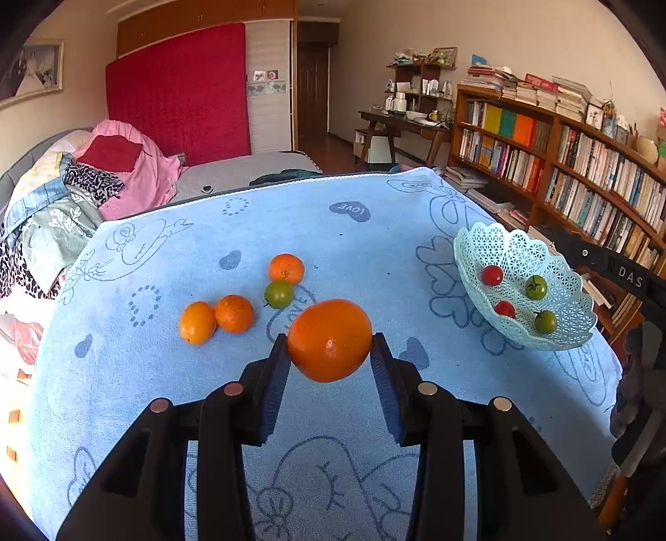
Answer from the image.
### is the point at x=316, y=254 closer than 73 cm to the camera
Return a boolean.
true

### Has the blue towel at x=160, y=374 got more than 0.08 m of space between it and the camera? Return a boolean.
true

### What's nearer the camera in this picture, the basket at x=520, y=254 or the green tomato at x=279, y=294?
green tomato

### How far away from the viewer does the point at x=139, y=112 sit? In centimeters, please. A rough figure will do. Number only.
188

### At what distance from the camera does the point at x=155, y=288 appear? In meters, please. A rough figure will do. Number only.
0.27

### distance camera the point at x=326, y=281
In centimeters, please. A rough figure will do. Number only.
30

